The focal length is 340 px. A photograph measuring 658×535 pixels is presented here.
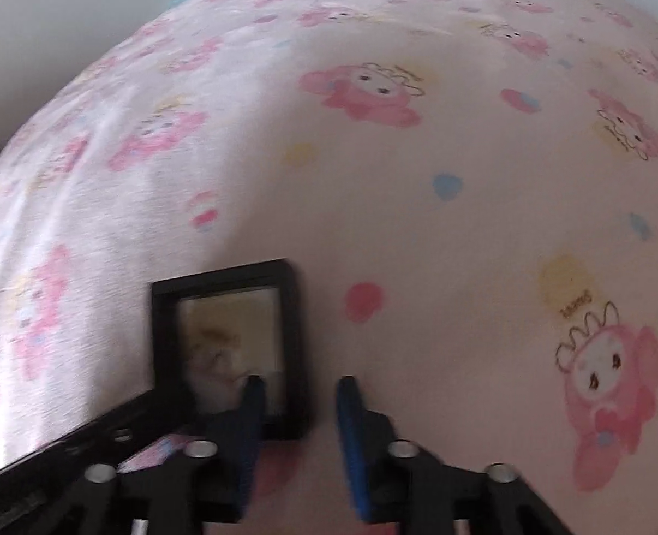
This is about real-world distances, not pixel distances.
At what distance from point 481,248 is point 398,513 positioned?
120 millimetres

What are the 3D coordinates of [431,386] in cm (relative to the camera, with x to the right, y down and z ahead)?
(4.0, 4.5, 12.0)

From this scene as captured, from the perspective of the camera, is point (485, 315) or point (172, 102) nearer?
point (485, 315)

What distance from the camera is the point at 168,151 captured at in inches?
8.46

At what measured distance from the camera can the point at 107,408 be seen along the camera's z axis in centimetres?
13.0

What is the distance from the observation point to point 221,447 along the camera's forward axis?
7.6 centimetres

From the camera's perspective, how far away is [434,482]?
0.201ft

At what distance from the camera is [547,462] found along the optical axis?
10.0 cm

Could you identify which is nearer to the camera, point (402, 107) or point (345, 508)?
point (345, 508)

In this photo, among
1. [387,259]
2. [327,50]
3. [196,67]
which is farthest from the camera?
[196,67]

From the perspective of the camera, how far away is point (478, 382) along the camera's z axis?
0.391 feet

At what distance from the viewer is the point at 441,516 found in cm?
5.1

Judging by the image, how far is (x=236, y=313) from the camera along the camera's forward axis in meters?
0.140

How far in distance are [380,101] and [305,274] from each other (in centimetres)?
13.3

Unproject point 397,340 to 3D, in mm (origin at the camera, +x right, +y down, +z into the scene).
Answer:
(28, 29, 130)

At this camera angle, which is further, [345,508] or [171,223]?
[171,223]

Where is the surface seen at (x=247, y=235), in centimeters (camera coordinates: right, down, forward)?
(-4.0, -1.6, 16.4)

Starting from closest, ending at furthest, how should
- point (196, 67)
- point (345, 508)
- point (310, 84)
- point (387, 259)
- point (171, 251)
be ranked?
point (345, 508), point (387, 259), point (171, 251), point (310, 84), point (196, 67)

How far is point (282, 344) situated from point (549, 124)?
228 millimetres

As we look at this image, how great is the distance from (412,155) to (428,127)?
0.029 meters

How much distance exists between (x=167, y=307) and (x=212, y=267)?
0.098 ft

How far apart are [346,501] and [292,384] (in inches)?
1.99

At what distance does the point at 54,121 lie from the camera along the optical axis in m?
0.370
